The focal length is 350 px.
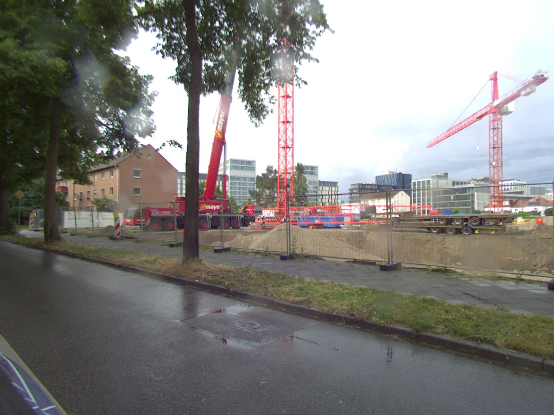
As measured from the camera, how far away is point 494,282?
842 inches

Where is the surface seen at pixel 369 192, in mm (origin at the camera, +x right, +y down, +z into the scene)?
(2452, -376, 8965)

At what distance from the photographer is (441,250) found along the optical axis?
29.6m

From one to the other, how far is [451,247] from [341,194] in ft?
78.3

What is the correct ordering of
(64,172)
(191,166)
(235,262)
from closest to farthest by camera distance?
1. (191,166)
2. (235,262)
3. (64,172)

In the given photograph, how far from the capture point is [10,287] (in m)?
7.45

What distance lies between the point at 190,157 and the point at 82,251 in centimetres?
778

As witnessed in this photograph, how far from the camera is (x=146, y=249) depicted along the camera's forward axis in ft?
50.7

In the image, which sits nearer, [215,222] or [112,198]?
[215,222]

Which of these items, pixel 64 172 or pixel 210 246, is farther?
pixel 64 172

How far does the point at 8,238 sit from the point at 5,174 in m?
4.26

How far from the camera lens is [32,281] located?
27.2 ft

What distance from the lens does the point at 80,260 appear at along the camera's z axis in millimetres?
12636

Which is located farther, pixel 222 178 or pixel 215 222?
pixel 222 178

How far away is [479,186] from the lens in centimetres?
703

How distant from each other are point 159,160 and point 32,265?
49.3 metres

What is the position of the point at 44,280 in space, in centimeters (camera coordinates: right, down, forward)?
(-546, 167, 841)

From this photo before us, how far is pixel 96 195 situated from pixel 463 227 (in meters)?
55.4

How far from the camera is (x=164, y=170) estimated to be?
58.7 m

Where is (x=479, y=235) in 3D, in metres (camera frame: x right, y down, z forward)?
(18.51, 2.48, 30.72)

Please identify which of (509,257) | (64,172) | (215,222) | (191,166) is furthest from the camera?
(64,172)

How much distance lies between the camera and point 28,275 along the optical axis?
359 inches

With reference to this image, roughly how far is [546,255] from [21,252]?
3193cm
